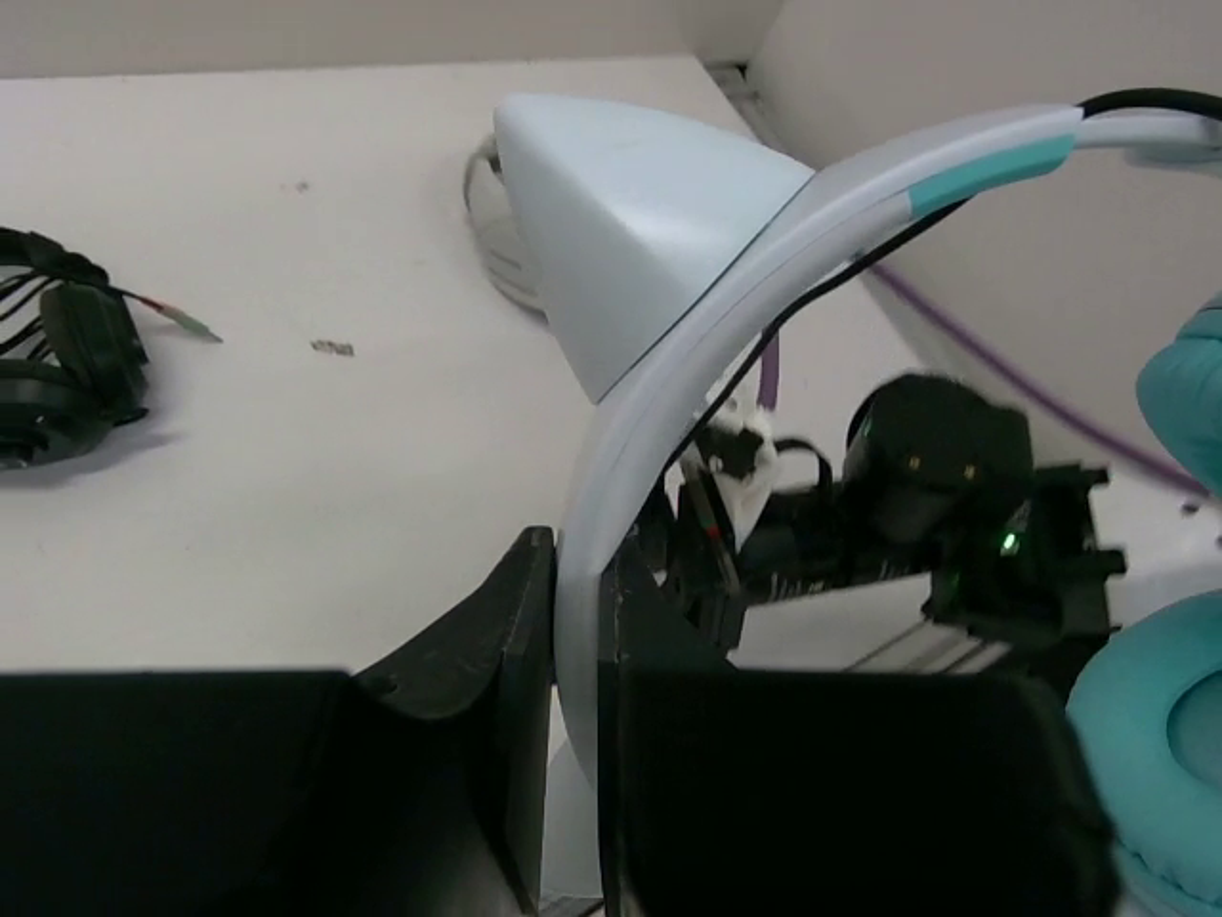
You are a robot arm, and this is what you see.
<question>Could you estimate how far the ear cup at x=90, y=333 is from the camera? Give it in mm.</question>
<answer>439</answer>
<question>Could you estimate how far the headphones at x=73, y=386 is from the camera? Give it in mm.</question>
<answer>429</answer>
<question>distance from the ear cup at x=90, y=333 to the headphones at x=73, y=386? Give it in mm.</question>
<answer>34</answer>
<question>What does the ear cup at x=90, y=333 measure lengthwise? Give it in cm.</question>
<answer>9.0</answer>
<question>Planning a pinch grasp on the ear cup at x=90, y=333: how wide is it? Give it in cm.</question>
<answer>4.5</answer>
